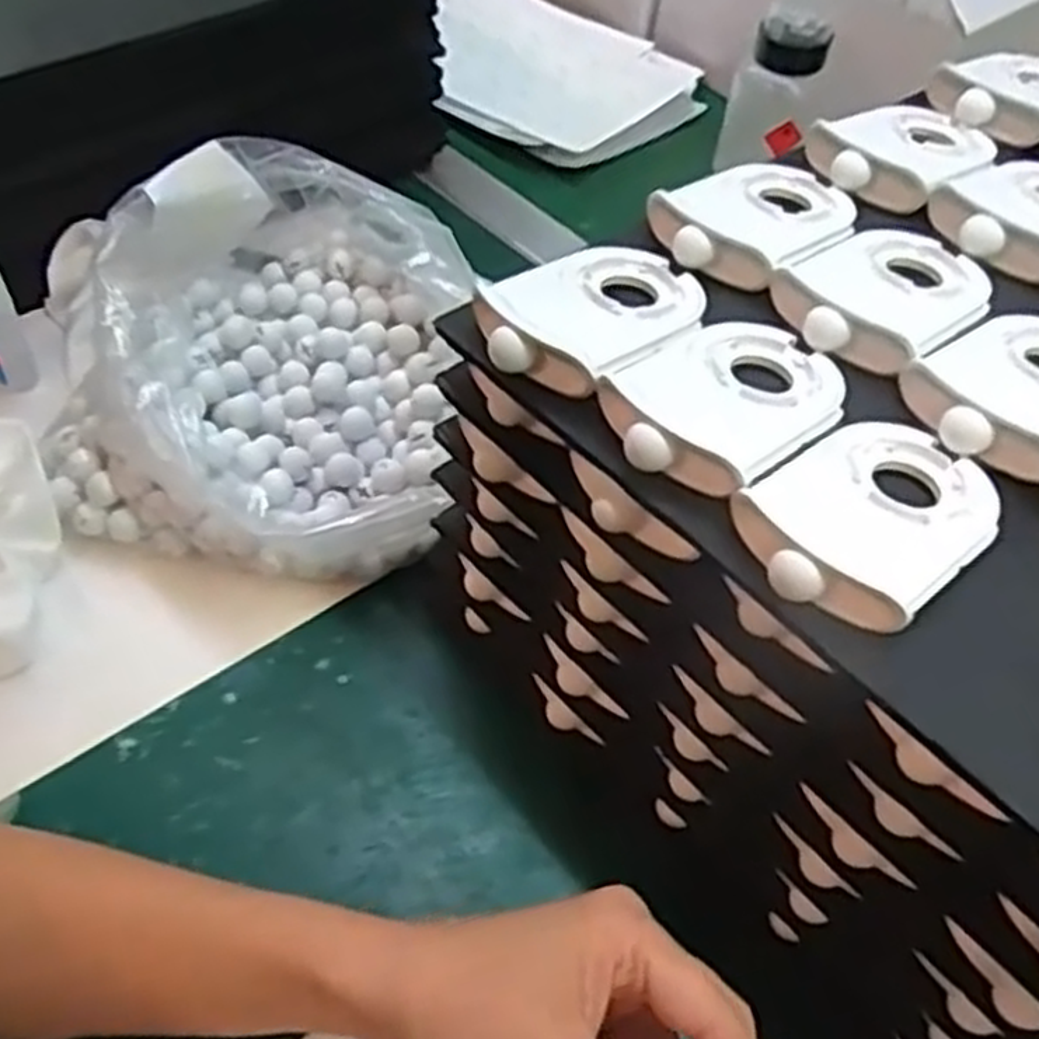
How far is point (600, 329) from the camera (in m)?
0.357
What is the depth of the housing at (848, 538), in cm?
30.9
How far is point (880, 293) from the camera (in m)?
0.373
